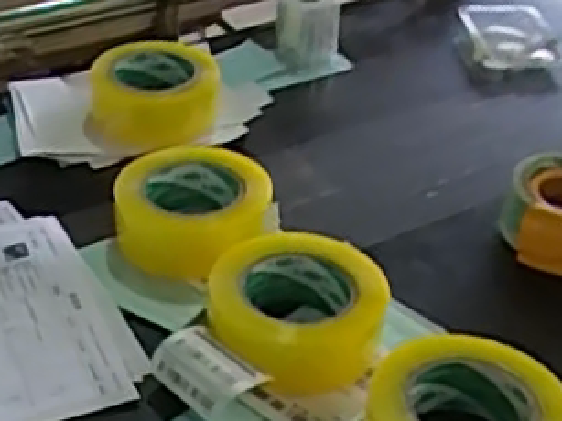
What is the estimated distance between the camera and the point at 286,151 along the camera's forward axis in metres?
1.054

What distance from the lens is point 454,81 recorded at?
1.203 m

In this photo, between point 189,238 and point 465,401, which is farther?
point 189,238

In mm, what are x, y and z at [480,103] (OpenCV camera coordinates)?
(214, -115, 1163)

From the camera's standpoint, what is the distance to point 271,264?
830 millimetres

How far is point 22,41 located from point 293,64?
0.304 meters

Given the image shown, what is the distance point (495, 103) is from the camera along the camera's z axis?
1.166m

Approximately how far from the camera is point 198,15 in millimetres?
1270

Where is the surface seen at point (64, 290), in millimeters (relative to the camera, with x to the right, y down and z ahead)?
(-172, 63, 817)

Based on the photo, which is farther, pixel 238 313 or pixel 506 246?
pixel 506 246

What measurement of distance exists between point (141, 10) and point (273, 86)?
17.5 cm

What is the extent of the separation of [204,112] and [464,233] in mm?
285

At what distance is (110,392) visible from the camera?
73.7cm

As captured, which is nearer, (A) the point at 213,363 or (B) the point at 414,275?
(A) the point at 213,363

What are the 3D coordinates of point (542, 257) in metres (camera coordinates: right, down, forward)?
(0.216, 0.040, 0.889)

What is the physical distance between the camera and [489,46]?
49.23 inches

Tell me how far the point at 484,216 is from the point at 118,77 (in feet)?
1.292

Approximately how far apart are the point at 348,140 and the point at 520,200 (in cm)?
23.7

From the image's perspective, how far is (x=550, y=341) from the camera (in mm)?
897

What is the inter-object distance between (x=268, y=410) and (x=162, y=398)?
77mm

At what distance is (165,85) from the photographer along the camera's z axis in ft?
3.597
